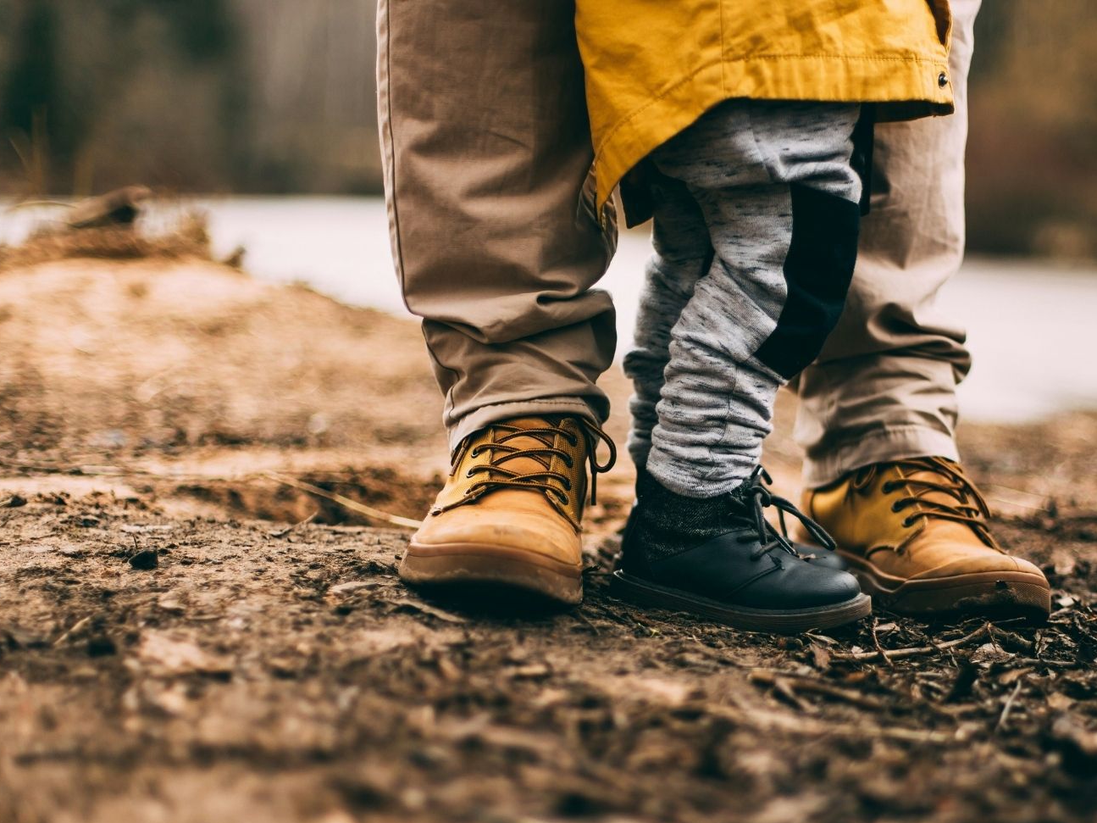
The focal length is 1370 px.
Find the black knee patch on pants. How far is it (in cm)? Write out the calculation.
Location: (813, 279)
Edges: (789, 376), (834, 196)
Apparent size = sqrt((834 - 789)**2 + (376 - 196)**2) = 186 px
Real size ~ 10.8 cm
Distance = focal length * real size / apparent size = 1370 * 10.8 / 186 = 79.5 cm
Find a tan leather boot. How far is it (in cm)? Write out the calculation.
Location: (925, 542)
Edges: (811, 491), (1045, 611)
Apparent size = sqrt((1045 - 811)**2 + (611 - 491)**2) = 263 px
Real size ~ 17.4 cm
Distance = focal length * real size / apparent size = 1370 * 17.4 / 263 = 90.6 cm
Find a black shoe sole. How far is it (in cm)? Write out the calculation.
Location: (736, 611)
Edges: (610, 592), (867, 614)
Apparent size = sqrt((867 - 610)**2 + (614 - 592)**2) = 258 px
Real size ~ 15.4 cm
Distance = focal length * real size / apparent size = 1370 * 15.4 / 258 = 81.8 cm
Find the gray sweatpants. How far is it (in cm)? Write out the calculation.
Location: (738, 282)
Edges: (676, 491), (794, 103)
Apparent size = sqrt((794 - 676)**2 + (491 - 103)**2) = 406 px
Real size ~ 23.4 cm
Distance = focal length * real size / apparent size = 1370 * 23.4 / 406 = 79.0 cm
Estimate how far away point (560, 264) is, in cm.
86.8
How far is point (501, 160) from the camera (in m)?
0.840
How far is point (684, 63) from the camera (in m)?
0.737
